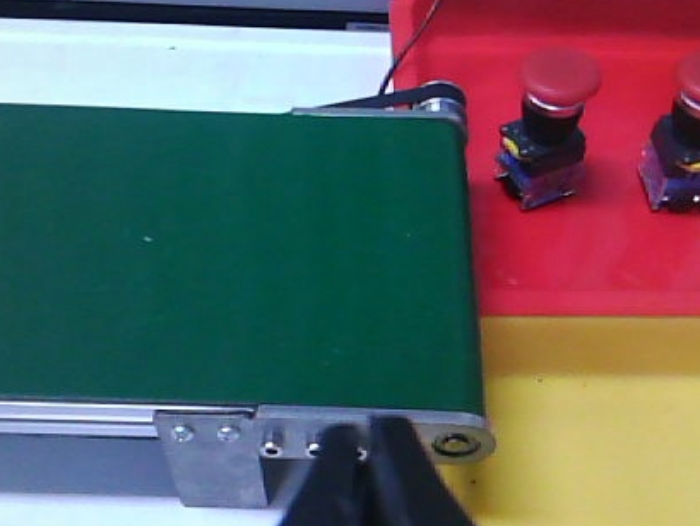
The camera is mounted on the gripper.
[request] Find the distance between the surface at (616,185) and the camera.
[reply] 17.4 inches
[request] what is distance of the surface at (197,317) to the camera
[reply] 12.0 inches
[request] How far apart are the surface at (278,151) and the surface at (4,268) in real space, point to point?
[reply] 4.6 inches
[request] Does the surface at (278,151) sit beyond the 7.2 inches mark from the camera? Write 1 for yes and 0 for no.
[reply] 1
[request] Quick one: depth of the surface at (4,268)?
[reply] 12.5 inches
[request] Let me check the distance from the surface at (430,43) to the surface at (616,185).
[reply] 6.0 inches
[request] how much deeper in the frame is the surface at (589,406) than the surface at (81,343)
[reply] 2.4 inches
